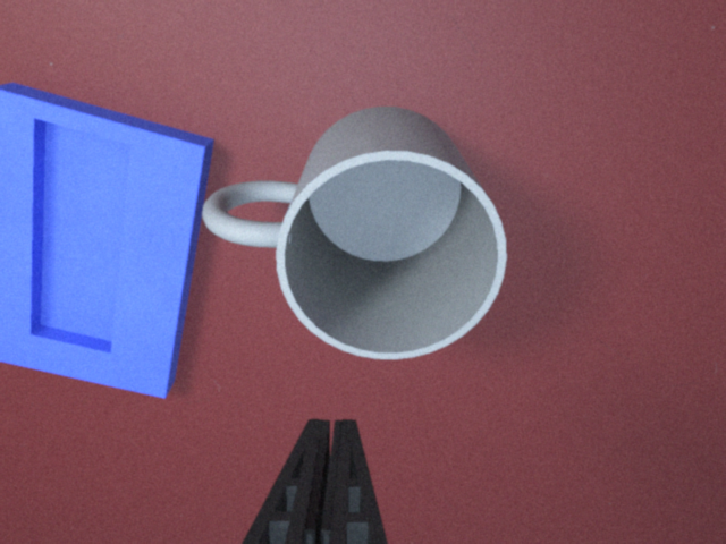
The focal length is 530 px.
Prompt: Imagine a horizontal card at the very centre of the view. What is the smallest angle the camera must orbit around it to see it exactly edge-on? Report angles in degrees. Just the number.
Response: 64

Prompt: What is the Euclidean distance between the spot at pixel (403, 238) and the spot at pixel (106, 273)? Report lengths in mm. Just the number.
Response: 164

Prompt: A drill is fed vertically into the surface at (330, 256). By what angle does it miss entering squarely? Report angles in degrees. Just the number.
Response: 90

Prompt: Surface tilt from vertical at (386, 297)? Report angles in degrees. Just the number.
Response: 0

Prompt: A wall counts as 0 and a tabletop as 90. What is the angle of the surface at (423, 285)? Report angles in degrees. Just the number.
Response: 0

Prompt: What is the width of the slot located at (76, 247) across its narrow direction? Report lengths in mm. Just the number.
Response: 44

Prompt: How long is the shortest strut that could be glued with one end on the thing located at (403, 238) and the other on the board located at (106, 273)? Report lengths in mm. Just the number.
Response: 21

